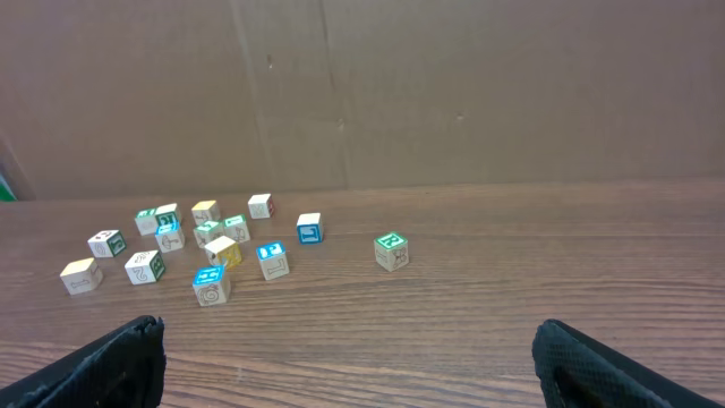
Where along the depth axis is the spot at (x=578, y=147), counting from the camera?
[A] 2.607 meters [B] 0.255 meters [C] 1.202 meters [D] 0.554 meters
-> [D]
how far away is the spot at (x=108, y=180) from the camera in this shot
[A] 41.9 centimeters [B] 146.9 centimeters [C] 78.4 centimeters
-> [C]
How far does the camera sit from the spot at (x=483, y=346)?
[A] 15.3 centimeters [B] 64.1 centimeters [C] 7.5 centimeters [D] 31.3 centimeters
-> [D]
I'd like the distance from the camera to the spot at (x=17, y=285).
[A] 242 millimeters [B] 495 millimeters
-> [B]
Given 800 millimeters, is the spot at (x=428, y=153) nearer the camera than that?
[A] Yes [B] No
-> [A]
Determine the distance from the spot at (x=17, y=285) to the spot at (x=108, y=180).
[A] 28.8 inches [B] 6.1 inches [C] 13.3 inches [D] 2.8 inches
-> [C]
